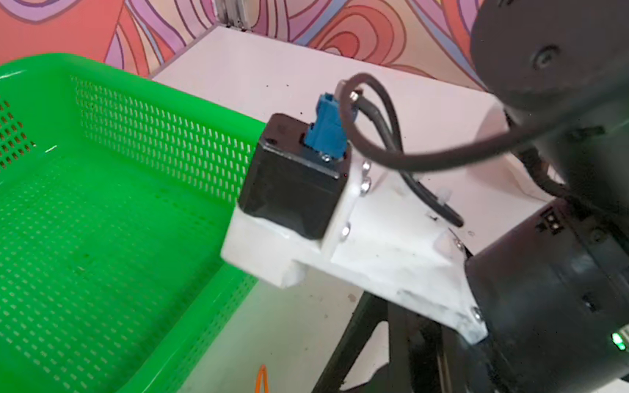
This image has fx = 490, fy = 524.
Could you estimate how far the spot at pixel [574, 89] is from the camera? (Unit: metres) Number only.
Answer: 0.103
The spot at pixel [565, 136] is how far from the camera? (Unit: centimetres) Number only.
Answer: 11.6
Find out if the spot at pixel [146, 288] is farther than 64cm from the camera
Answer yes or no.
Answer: No
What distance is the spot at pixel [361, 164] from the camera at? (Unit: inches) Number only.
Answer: 6.5
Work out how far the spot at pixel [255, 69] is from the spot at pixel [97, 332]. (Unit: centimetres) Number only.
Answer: 37.7
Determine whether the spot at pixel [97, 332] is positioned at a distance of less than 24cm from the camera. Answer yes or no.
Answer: No
